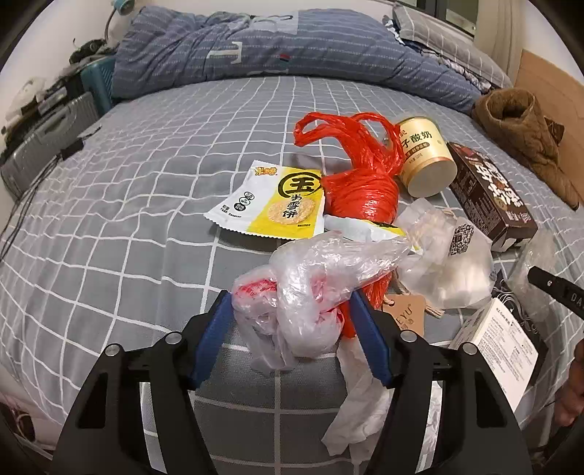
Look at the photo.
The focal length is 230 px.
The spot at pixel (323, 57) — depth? 54.4 cm
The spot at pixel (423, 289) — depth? 14.3 cm
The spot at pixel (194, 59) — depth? 54.1 cm
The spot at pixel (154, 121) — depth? 38.4 cm
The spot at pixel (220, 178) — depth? 23.0 cm
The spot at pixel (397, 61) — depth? 51.8 cm
